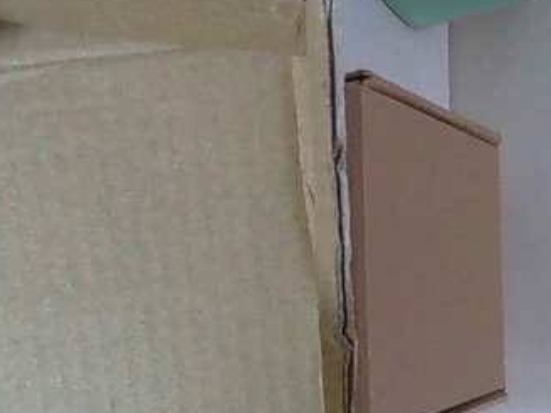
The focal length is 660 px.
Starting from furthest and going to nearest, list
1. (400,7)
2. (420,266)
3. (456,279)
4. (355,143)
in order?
(400,7) > (456,279) > (420,266) > (355,143)

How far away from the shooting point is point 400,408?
271 mm

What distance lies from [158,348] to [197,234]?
24mm

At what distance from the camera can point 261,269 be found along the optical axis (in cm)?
12.3

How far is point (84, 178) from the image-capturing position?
0.419 ft

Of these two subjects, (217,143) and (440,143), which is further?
(440,143)

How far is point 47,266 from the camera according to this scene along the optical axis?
0.425 ft

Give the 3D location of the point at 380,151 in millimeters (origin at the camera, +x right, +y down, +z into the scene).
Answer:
(44, -23, 278)

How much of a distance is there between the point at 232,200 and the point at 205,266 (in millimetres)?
14

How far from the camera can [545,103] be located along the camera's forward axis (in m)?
0.46

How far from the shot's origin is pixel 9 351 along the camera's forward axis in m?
0.13

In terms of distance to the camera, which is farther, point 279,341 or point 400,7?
point 400,7

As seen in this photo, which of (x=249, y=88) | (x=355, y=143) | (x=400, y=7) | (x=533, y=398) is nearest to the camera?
(x=249, y=88)

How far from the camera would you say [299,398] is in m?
0.12

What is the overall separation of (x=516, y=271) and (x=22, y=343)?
39.3 centimetres

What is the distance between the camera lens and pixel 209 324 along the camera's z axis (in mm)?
126

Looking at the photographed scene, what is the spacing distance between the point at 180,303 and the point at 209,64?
4.5 cm

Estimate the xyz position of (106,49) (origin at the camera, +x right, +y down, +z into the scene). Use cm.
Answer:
(-3.0, -2.8, 12.5)

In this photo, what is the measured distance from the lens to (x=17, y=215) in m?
0.13

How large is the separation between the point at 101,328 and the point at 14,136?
0.129 feet

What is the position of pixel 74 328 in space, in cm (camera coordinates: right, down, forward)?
(-3.9, 2.4, 13.0)

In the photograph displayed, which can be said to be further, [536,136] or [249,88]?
[536,136]

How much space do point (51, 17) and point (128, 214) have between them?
37mm
